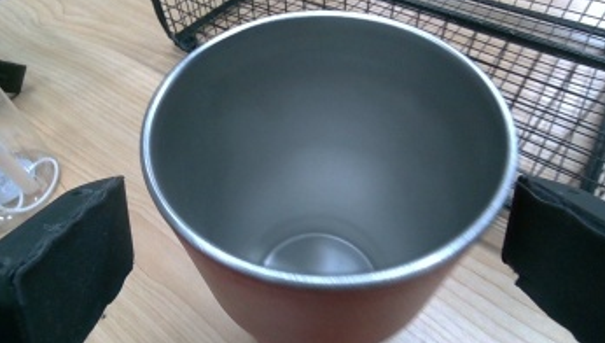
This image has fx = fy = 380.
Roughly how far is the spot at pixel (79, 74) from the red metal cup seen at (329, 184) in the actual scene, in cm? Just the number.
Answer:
26.8
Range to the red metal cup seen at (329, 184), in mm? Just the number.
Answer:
156
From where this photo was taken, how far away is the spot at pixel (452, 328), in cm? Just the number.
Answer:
18.5
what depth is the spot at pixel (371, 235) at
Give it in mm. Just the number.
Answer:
160
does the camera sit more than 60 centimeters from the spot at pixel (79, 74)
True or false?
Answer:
False
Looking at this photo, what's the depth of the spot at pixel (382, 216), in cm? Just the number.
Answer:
15.2
